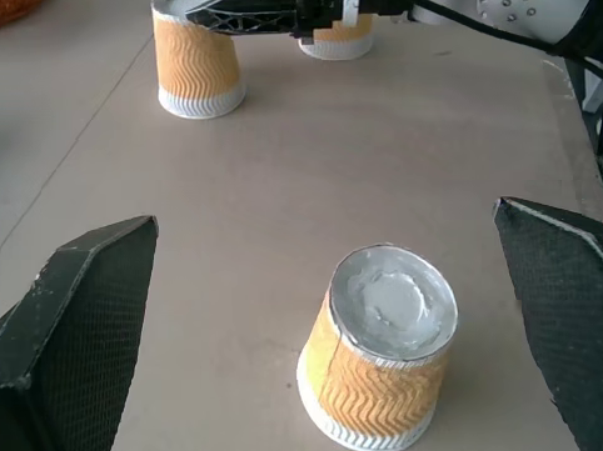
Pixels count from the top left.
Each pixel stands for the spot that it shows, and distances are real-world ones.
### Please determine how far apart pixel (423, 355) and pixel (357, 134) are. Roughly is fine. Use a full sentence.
A straight line from pixel (423, 355) to pixel (357, 134) would be 0.22 m long.

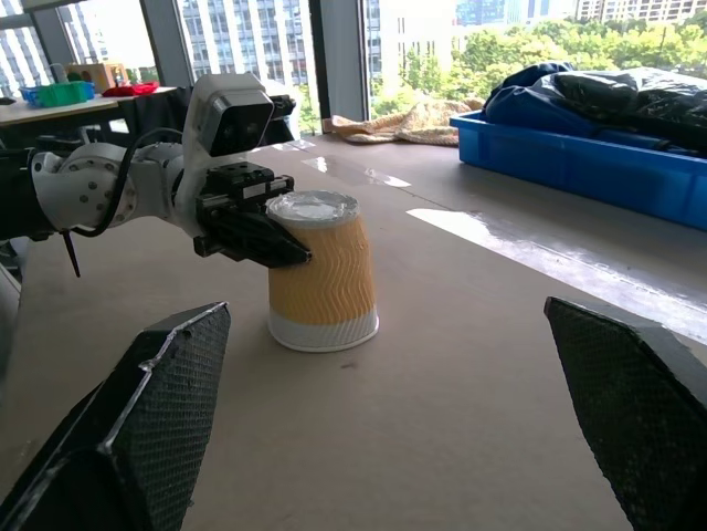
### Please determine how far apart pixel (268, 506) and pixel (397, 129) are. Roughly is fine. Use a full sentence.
A straight line from pixel (268, 506) to pixel (397, 129) would be 0.68 m long.

